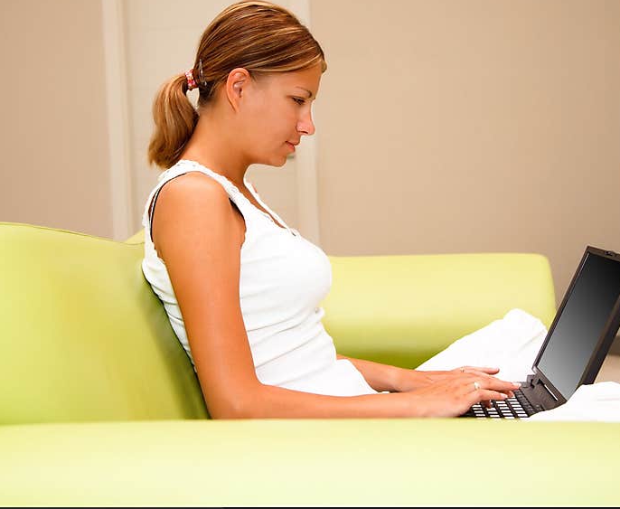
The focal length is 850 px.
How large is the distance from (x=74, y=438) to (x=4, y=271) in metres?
0.25

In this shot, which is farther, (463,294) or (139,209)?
(139,209)

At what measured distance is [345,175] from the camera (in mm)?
5226

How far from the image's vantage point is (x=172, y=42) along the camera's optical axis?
5333 millimetres

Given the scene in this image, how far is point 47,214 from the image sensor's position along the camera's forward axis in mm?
5449

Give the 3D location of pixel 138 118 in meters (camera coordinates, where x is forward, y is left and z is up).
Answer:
(5.41, 1.09, 0.87)

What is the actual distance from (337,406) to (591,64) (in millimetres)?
4485

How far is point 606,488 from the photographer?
55cm

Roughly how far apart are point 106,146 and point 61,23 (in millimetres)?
811

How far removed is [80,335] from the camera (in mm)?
926

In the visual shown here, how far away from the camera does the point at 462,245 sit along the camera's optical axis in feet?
17.1

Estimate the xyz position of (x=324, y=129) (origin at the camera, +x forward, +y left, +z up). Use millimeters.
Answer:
(5197, -92, 768)

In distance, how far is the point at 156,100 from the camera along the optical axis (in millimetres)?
1430

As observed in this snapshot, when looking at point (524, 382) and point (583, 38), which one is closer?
point (524, 382)

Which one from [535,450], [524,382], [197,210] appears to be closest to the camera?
[535,450]

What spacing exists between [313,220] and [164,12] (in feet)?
5.27

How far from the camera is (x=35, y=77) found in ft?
17.6

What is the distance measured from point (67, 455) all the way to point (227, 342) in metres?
0.43

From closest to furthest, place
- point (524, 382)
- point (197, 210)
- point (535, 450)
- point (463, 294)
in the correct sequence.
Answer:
point (535, 450) < point (197, 210) < point (524, 382) < point (463, 294)

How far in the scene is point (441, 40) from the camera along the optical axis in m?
5.11

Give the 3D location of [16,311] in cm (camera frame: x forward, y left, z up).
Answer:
(82, 28, -5)

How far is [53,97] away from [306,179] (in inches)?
66.6

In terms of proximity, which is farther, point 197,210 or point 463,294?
point 463,294
